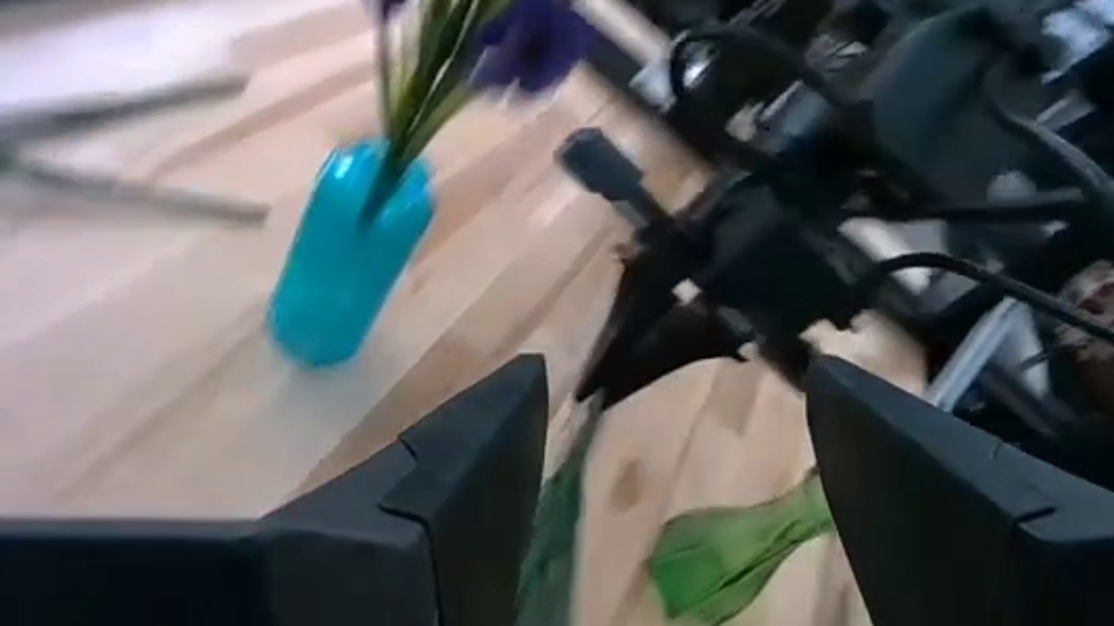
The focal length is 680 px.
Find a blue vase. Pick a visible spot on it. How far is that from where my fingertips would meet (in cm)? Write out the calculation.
Where the fingertips would meet: at (686, 391), depth ≈ 11.0 cm
Blue vase: at (349, 257), depth ≈ 31.1 cm
Ahead = object depth − fingertip depth = 31.1 − 11.0 = 20.1 cm
Right of the fingertips ≈ -13.7 cm
Down from the fingertips ≈ -2.6 cm
Distance = √(ahead² + right² + down²) = √(20.1² + (-13.7)² + (-2.6)²) = 24.5 cm
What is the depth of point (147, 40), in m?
0.43
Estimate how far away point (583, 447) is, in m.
0.43
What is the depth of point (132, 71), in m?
0.41
